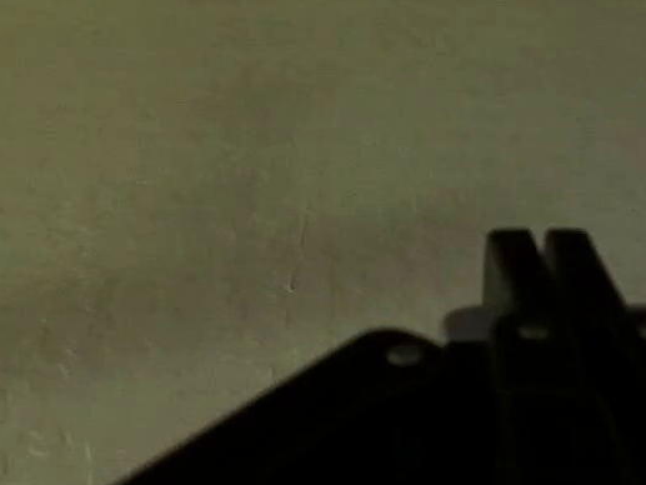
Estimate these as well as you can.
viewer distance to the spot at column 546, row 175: 45.2 cm
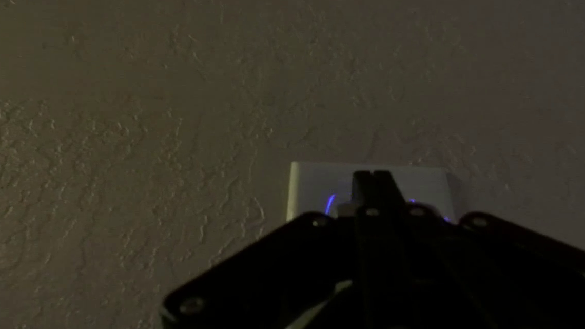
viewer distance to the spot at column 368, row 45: 24.8 cm
